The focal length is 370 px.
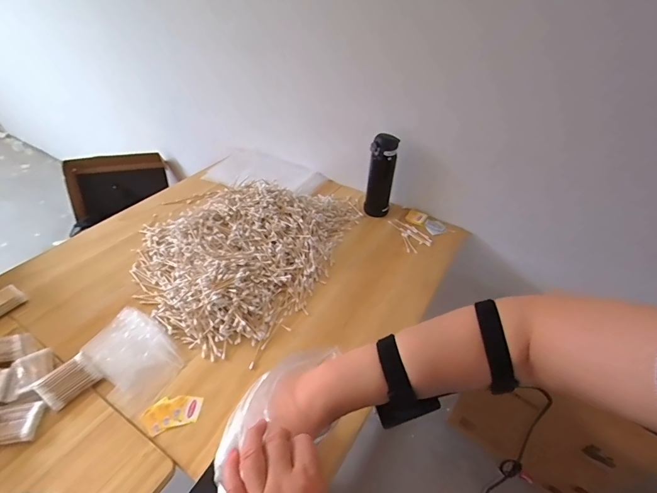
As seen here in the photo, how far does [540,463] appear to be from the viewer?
91.4 centimetres

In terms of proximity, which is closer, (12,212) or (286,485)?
(286,485)

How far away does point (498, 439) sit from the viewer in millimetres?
994

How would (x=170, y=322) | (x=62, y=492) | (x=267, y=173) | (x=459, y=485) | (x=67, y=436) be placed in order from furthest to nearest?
1. (x=267, y=173)
2. (x=459, y=485)
3. (x=170, y=322)
4. (x=67, y=436)
5. (x=62, y=492)

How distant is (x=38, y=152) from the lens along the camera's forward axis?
7.096ft

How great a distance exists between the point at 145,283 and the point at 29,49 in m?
1.986

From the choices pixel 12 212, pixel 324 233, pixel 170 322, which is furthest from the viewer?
pixel 12 212

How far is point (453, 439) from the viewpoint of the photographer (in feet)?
3.347

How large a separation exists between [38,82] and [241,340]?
2.145m

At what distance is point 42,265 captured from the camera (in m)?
0.804

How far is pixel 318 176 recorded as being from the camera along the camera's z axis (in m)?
1.129

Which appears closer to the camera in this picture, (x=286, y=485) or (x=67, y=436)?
(x=286, y=485)

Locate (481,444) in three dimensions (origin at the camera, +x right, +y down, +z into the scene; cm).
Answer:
(42.2, 54.5, 101.0)

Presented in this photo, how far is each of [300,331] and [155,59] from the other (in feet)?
4.621

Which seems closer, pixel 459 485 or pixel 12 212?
pixel 459 485

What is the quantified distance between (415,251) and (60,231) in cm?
165.1

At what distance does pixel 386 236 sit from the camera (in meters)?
0.920

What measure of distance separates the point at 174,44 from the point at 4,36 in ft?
3.904

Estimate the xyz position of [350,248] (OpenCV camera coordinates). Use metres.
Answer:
(0.053, 0.004, 0.868)

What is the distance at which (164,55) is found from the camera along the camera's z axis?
1.495 metres

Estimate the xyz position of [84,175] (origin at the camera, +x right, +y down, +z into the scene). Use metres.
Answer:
(-0.970, -0.282, 1.459)

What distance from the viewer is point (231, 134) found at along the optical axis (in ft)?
5.385

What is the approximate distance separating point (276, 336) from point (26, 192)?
77.08 inches
